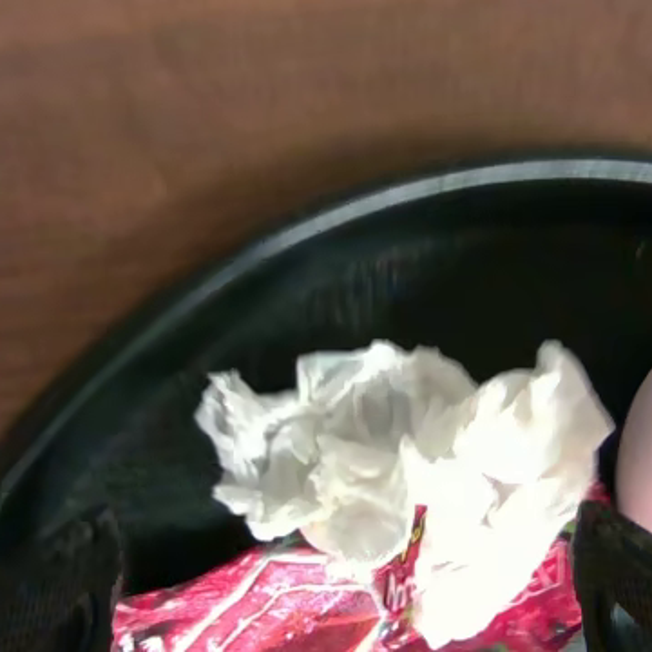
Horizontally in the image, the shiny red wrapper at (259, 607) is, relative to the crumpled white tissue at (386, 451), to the left.
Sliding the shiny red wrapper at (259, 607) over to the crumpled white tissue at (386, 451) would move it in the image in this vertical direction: up.
